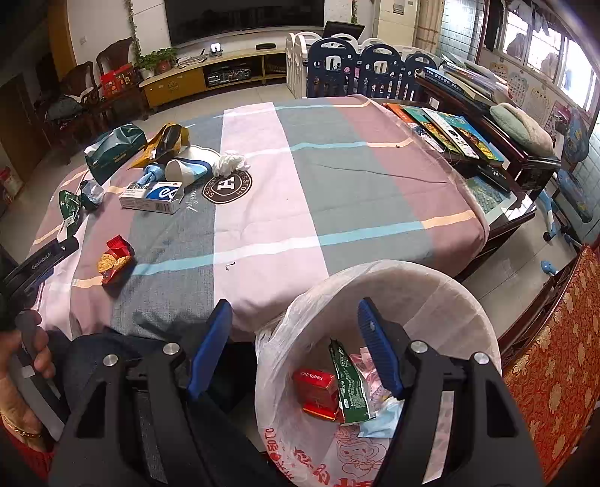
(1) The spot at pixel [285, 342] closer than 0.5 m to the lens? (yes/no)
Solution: Yes
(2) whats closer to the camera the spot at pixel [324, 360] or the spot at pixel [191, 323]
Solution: the spot at pixel [191, 323]
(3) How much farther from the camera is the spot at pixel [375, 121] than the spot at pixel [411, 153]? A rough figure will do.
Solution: Close to 0.08 m.
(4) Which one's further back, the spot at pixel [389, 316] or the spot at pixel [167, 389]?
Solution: That would be the spot at pixel [389, 316].
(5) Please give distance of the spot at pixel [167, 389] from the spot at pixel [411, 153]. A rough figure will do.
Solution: ~0.49 m
